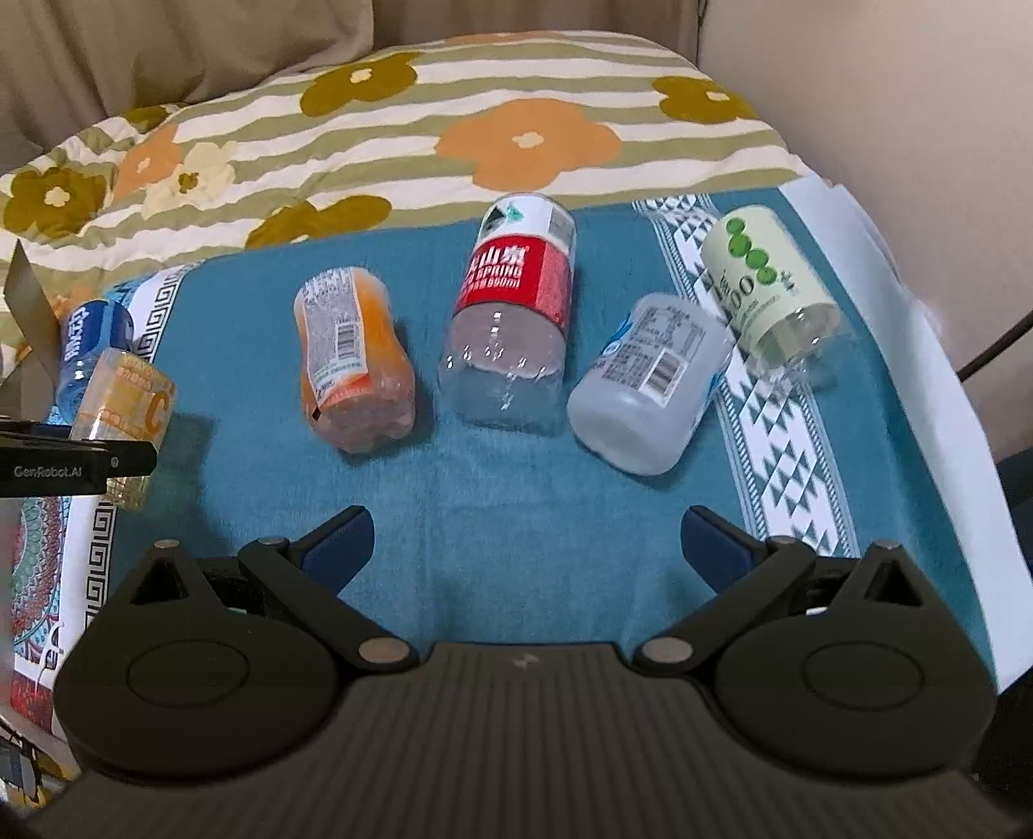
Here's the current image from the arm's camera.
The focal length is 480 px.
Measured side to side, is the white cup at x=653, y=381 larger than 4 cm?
Yes.

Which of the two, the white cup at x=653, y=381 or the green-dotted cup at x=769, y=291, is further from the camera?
The green-dotted cup.

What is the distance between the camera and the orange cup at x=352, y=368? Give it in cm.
20.7 cm.

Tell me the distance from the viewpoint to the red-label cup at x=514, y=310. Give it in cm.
21.8 cm.

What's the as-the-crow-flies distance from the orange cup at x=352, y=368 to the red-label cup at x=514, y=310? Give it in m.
0.078 m.

